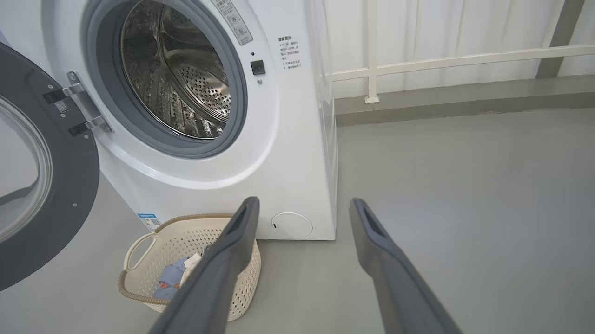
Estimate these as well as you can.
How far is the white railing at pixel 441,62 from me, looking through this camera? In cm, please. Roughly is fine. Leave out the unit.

99

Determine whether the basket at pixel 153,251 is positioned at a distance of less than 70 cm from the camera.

yes

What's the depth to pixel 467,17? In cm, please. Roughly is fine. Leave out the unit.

91

